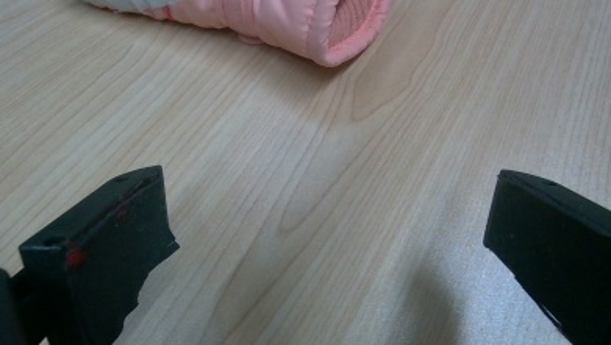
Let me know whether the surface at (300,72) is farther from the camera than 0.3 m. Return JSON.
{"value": false}
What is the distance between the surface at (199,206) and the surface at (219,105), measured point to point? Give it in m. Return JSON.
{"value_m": 0.052}
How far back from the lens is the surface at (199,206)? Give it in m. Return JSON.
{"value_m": 0.130}
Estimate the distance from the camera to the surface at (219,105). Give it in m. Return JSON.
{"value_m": 0.156}
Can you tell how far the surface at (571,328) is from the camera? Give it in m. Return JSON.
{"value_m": 0.069}
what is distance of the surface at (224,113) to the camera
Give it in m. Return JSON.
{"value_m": 0.154}
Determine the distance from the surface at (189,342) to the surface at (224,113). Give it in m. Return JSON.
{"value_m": 0.094}
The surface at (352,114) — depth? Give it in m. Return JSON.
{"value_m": 0.150}
